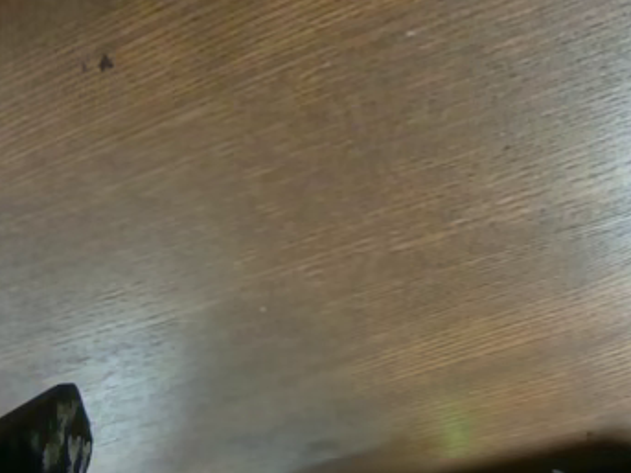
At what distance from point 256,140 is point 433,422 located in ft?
0.484

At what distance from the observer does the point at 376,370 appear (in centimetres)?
25.7

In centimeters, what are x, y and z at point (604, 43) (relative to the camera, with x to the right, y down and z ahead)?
(9.2, -6.1, 18.1)

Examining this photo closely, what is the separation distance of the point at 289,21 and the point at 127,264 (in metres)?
0.120

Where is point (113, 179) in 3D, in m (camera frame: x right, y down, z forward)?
(-0.077, -0.022, 0.231)

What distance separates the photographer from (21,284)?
0.862 feet

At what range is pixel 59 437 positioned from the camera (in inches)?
3.67

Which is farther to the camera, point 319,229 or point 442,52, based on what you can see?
point 319,229

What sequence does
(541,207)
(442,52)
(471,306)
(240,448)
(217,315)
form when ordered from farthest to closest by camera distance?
1. (240,448)
2. (217,315)
3. (471,306)
4. (541,207)
5. (442,52)

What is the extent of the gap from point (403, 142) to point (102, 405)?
19.2 cm

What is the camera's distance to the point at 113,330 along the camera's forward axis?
268mm

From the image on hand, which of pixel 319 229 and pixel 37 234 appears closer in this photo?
pixel 319 229

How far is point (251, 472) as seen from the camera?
11.79 inches

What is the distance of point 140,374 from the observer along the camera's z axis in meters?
0.278

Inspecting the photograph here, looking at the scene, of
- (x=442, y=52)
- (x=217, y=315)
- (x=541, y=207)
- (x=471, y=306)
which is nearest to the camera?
(x=442, y=52)

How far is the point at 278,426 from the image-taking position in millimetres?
281

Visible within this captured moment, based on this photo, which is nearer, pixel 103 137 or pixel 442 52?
pixel 442 52

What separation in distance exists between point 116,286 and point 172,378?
51mm

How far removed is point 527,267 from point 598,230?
0.029m

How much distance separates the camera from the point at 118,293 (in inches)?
10.13

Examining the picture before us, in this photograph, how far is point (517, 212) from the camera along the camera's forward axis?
0.213 m

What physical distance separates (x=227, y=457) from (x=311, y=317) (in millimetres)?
96

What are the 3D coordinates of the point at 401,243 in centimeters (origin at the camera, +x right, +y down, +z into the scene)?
(3.3, 0.3, 22.6)
